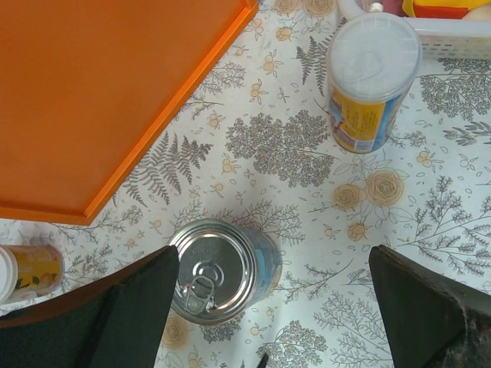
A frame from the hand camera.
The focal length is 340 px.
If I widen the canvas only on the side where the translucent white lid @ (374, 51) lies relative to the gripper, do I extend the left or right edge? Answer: right
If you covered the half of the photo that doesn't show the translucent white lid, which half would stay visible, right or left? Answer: right
